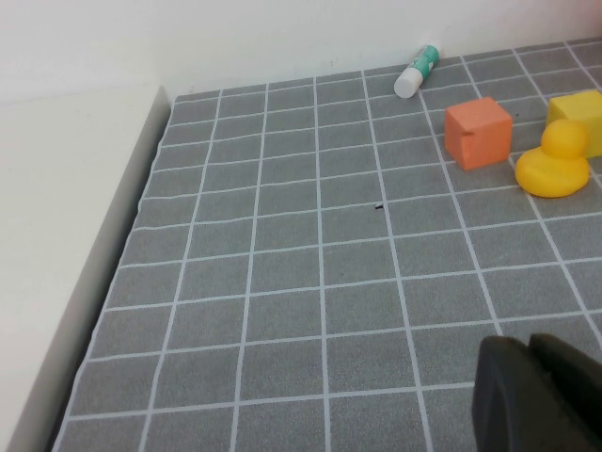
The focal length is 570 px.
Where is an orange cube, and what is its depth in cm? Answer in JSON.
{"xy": [477, 124], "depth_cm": 43.6}
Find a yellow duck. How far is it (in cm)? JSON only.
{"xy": [552, 169], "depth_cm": 40.6}
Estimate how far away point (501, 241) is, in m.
0.389
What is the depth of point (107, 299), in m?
0.414
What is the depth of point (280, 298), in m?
0.385
